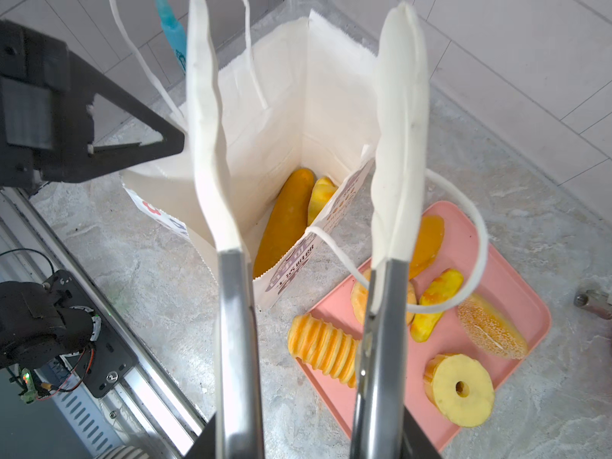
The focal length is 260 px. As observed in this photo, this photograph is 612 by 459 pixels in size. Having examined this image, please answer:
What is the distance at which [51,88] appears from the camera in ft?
0.464

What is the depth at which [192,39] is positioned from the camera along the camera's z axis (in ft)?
0.256

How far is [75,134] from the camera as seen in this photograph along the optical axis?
162 mm

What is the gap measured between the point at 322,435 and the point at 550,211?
0.554m

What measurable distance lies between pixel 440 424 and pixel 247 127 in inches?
18.57

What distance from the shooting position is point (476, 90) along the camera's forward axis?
1.729ft

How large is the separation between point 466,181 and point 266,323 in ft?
1.473

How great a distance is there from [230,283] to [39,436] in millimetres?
548

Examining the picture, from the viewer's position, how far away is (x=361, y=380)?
0.208ft

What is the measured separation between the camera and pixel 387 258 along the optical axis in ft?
0.221

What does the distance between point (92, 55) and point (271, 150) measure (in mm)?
414

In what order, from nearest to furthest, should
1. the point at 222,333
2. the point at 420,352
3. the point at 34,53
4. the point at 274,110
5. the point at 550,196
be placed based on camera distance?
the point at 222,333
the point at 34,53
the point at 274,110
the point at 420,352
the point at 550,196

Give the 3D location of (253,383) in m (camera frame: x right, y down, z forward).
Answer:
(-0.012, 0.034, 0.059)

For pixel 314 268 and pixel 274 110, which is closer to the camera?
pixel 274 110

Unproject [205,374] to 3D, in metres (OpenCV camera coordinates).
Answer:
(-0.158, 0.215, 0.395)

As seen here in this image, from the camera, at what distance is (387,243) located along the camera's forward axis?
69mm

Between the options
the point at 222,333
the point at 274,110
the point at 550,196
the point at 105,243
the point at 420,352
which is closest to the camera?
the point at 222,333

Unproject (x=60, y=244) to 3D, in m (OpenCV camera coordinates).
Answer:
(-0.431, 0.026, 0.458)

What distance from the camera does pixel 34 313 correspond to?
0.976 feet

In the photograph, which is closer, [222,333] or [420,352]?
[222,333]

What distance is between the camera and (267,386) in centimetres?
39.1

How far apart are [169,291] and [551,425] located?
647 millimetres

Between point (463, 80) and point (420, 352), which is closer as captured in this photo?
point (420, 352)
